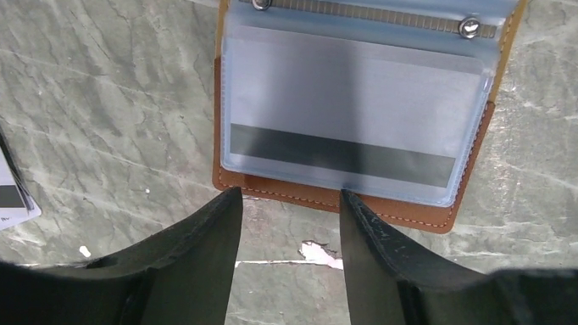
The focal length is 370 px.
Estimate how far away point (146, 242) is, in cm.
9.0
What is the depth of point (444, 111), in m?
0.12
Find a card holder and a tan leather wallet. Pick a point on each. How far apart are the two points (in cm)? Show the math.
Card holder: pixel (314, 46), depth ~ 12.3 cm
Tan leather wallet: pixel (412, 215), depth ~ 15.2 cm
Gap in the image plane ~ 7.4 cm
Depth gap = 15.2 - 12.3 = 2.9 cm
Straight-line distance = sqrt(gap in the image plane**2 + depth gap**2) = sqrt(7.4**2 + 2.9**2) = 7.9 cm
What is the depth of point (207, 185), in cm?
16.9
